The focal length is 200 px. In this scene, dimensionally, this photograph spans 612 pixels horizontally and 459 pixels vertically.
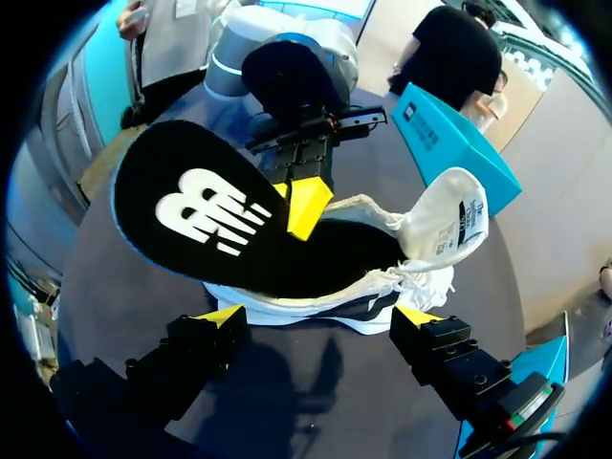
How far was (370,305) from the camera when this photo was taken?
16.2 cm

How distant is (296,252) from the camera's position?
0.135 meters

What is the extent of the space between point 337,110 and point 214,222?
0.133 meters

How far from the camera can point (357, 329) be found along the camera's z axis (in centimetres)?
19.7

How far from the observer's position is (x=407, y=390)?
17.5cm

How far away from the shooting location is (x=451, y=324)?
2.59 inches

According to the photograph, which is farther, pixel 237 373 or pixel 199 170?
pixel 237 373

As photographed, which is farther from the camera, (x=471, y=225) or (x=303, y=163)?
(x=303, y=163)

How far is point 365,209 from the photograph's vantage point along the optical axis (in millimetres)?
147

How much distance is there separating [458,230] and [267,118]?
0.191m

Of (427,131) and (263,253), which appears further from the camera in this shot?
(427,131)

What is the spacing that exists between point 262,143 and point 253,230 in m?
0.117

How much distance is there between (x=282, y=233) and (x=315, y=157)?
0.059m

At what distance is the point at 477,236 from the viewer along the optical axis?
0.089m

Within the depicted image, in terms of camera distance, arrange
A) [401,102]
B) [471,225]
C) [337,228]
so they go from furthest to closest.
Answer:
[401,102] > [337,228] > [471,225]

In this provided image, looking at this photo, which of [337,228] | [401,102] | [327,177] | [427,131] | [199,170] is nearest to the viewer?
[199,170]

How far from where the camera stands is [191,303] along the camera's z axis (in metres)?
0.171

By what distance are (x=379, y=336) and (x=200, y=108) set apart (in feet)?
1.844

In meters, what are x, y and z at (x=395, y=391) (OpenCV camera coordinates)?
(0.090, 0.185, 0.173)

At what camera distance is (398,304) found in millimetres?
179

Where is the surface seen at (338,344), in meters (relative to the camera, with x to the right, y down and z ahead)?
(0.021, 0.117, 0.192)

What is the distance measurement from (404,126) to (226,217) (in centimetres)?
57.5

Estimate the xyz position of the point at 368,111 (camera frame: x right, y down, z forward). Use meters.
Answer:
(0.038, -0.096, 0.132)
